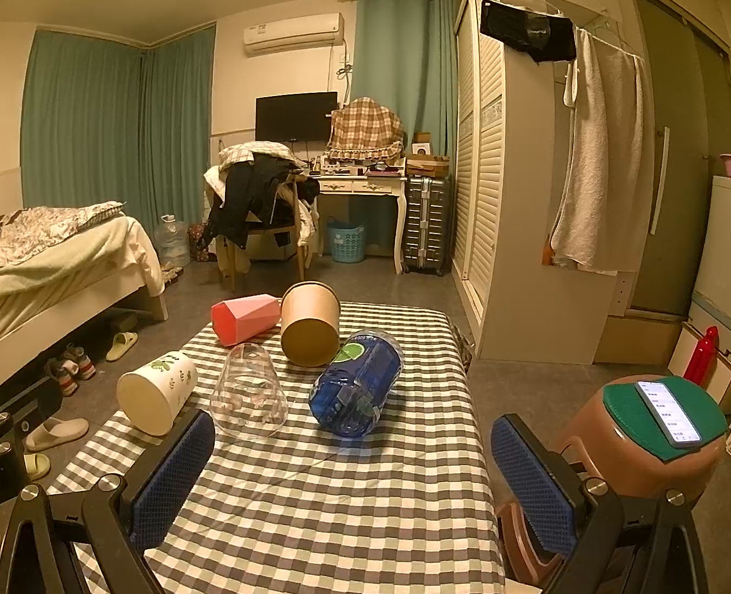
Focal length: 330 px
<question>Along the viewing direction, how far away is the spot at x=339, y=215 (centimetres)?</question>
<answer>Roughly 276.8 cm</answer>
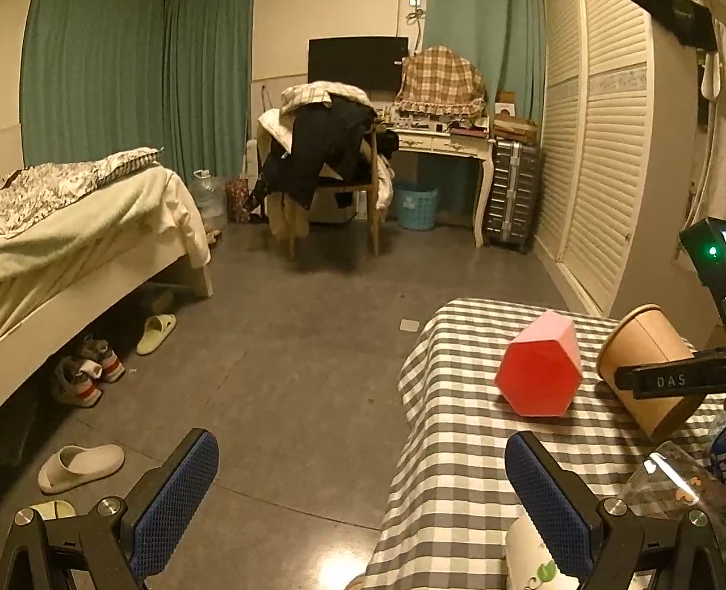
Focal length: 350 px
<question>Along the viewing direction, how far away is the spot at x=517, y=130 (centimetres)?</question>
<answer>Roughly 185.5 cm</answer>
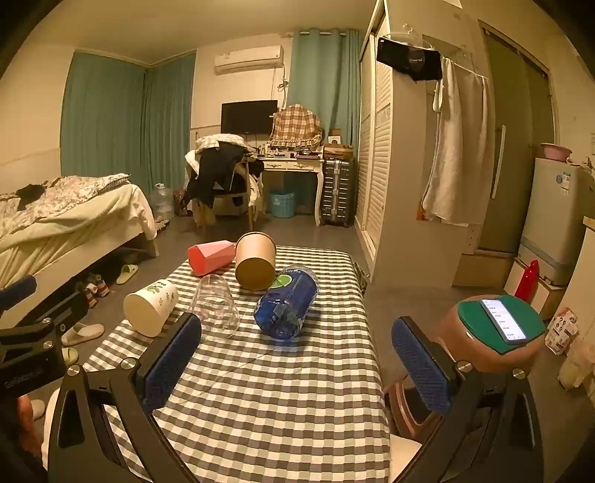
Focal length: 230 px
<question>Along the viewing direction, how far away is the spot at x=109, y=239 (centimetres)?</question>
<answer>Roughly 109.1 cm</answer>
